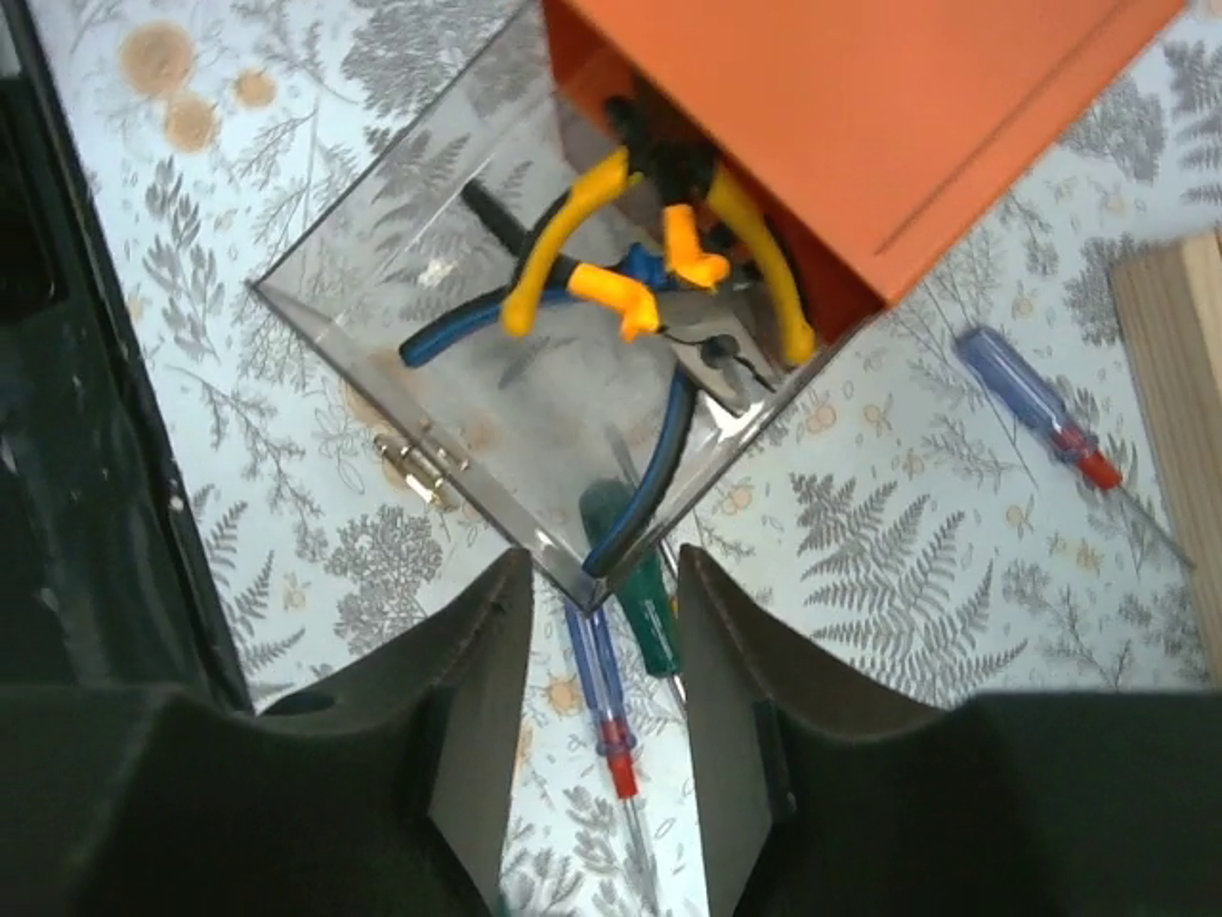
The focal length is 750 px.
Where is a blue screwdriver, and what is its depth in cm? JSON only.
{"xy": [982, 348], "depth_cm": 37.1}
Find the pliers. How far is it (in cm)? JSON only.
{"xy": [690, 172], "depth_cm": 27.8}
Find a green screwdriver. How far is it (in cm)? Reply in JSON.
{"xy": [642, 591], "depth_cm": 35.7}
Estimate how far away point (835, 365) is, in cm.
38.4
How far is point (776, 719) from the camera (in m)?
0.068
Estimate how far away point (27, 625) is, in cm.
38.3
